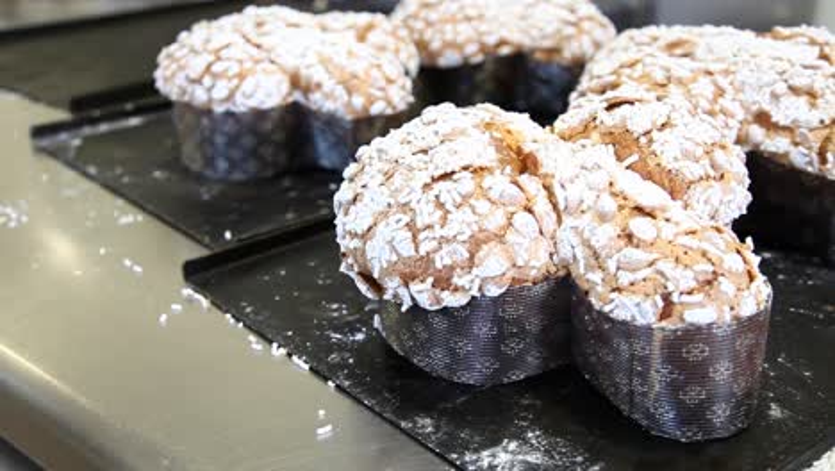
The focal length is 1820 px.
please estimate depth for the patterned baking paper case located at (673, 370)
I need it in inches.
41.2 in
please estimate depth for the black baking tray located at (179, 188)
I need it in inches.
57.4 in
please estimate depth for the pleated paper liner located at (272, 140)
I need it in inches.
58.1 in
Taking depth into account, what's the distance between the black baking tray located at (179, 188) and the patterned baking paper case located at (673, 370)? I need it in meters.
0.544 m
